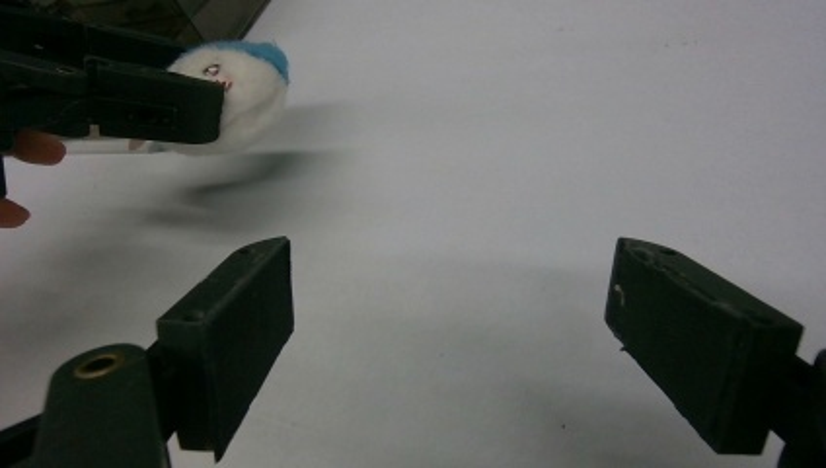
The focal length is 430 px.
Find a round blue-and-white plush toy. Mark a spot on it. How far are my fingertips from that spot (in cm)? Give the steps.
Where the fingertips would meet: at (445, 258), depth: about 11.2 cm
Round blue-and-white plush toy: at (244, 65), depth: about 16.7 cm
Forward = object depth - fingertip depth = 16.7 - 11.2 = 5.5 cm
Right of the fingertips: about -7.5 cm
Down from the fingertips: about -7.3 cm
Total distance = sqrt(forward^2 + right^2 + down^2) = sqrt(5.5^2 + (-7.5)^2 + (-7.3)^2) = 11.8 cm
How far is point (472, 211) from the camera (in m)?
0.171
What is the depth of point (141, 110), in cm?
14.3
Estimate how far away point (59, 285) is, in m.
0.211
